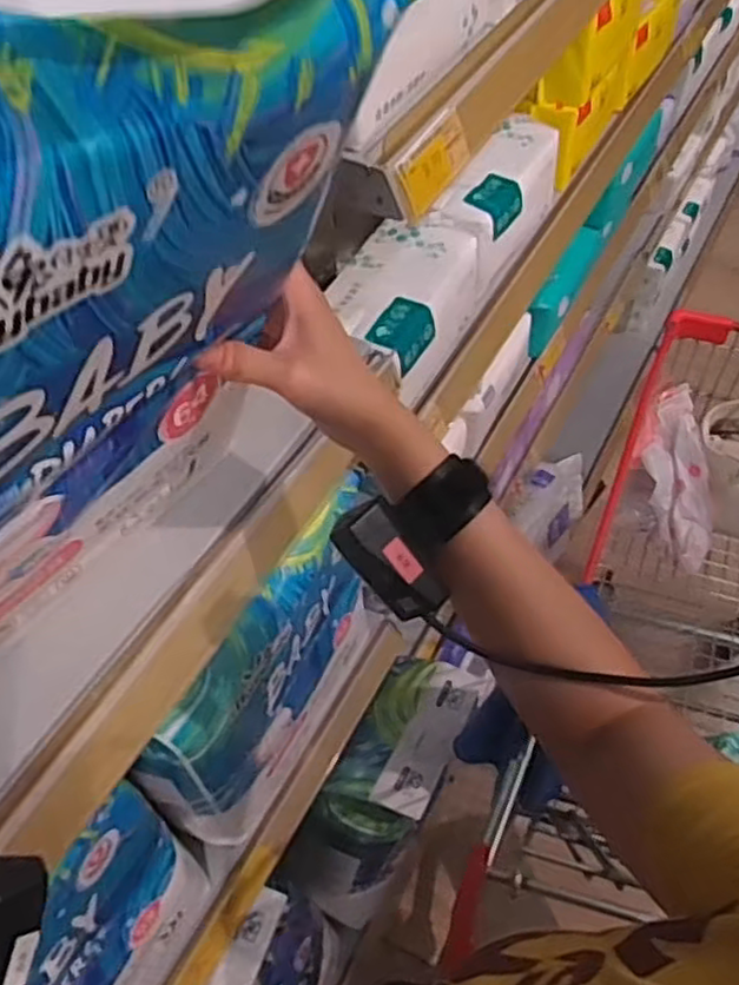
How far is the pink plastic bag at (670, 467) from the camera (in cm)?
118.5
